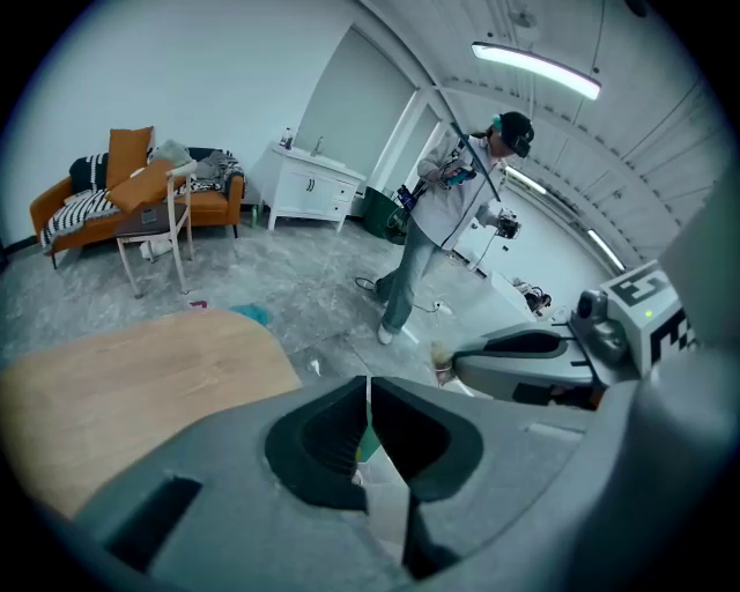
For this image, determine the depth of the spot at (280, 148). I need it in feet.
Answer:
4.1 feet
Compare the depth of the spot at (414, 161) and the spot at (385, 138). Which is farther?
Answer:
The spot at (414, 161)
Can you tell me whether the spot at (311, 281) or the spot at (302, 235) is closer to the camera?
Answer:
The spot at (311, 281)
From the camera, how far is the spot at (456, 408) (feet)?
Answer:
0.2 feet
